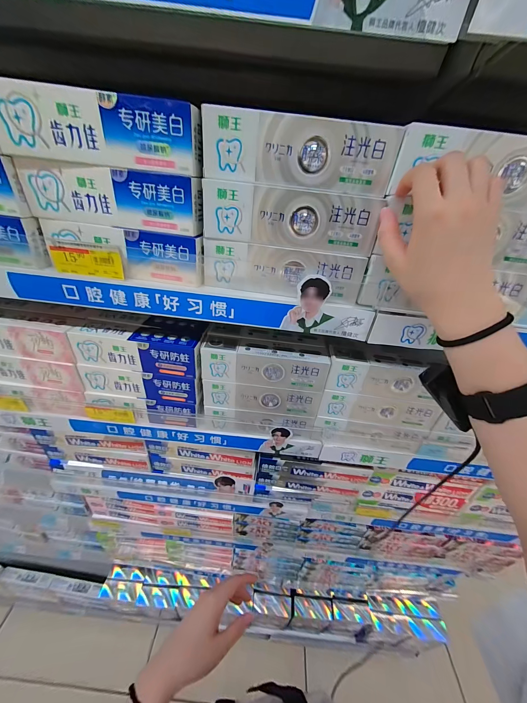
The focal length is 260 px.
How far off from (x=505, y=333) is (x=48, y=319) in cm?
55.8

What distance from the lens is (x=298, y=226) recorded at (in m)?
0.277

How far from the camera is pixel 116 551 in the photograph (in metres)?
0.901

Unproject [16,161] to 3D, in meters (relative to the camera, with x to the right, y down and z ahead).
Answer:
(-0.251, -0.193, 0.263)

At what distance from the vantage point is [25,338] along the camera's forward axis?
1.257ft

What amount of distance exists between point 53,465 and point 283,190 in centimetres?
71.3

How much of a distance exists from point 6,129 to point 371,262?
15.04 inches

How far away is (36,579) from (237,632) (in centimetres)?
105.0

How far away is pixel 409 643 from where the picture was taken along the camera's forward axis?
86.3 centimetres

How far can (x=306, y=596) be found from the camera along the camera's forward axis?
2.977ft

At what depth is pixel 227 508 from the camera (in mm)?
604

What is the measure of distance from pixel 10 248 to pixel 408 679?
1.791 metres

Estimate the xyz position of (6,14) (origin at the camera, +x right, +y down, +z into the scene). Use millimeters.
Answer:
(-252, -329, 253)

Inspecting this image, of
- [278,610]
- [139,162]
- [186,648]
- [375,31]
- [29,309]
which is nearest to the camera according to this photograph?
[375,31]

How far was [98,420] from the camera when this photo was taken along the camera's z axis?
454 millimetres

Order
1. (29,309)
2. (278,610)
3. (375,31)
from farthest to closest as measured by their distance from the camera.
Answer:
(278,610)
(29,309)
(375,31)

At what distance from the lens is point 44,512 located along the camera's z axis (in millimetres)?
810

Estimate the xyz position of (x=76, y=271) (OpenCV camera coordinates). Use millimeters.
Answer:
(-222, -96, 308)

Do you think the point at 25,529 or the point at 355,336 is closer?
the point at 355,336

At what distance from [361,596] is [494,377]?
1120 mm

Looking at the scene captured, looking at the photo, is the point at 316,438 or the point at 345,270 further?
the point at 316,438

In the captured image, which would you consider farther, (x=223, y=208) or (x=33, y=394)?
(x=33, y=394)

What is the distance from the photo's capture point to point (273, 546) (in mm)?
730
